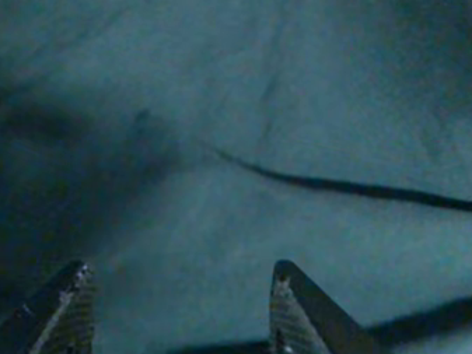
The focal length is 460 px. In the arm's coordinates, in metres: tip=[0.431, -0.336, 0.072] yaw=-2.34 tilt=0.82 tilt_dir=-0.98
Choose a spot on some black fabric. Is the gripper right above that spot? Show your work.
Black fabric: at (191, 87)
Going straight down, the gripper lands at: (125, 283)
Gap right in the image ≈ 0.024 m
Gap up in the image ≈ 0.079 m
Image right, in the arm's axes = (cos(yaw), sin(yaw)) = (cos(-2.34), sin(-2.34)) = (-0.696, -0.718)
Image up, in the arm's axes = (-sin(yaw), cos(yaw)) = (0.718, -0.696)
Move = gap right · image right + gap up · image up = 0.024 · (-0.696, -0.718) + 0.079 · (0.718, -0.696) = (0.040, -0.072) m
New position = tip + move = (0.431, -0.336) + (0.040, -0.072) = (0.471, -0.408) m
Length of the move = √(0.040² + (-0.072)²) = 0.082 m
Lined up (within 0.02 m)? 0.082 ≥ 0.02, so no
